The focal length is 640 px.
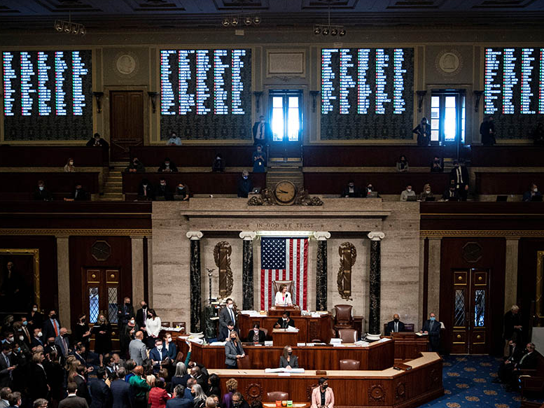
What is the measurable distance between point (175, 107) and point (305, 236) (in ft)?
24.8

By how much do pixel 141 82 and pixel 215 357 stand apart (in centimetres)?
1133

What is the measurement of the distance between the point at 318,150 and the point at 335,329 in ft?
20.4

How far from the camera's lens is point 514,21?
20.8 m

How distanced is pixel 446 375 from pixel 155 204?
27.8ft

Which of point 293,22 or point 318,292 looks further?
point 293,22

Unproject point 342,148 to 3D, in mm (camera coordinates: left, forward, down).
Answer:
(-2146, 19738, -1695)

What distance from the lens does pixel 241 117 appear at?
21.7 meters

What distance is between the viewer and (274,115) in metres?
21.7

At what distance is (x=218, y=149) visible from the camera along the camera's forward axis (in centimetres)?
1989

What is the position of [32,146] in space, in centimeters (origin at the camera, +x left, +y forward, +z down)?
(747, 2004, -179)

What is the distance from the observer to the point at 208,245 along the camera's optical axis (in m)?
17.2

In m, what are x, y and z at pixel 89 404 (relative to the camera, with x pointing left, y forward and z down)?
(3.10, 10.88, 3.41)

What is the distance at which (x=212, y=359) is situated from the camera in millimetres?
13607

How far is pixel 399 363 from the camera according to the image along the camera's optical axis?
1334cm

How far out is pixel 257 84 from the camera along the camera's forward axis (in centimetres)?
2153

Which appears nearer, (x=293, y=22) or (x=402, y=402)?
(x=402, y=402)

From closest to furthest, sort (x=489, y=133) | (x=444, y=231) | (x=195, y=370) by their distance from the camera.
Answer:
(x=195, y=370) → (x=444, y=231) → (x=489, y=133)

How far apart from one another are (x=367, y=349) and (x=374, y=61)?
11.1 m

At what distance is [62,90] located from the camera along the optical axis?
71.3 ft

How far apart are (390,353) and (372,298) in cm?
282

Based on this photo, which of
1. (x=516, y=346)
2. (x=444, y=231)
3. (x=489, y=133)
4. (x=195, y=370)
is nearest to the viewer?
(x=195, y=370)

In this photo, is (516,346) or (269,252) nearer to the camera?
(516,346)
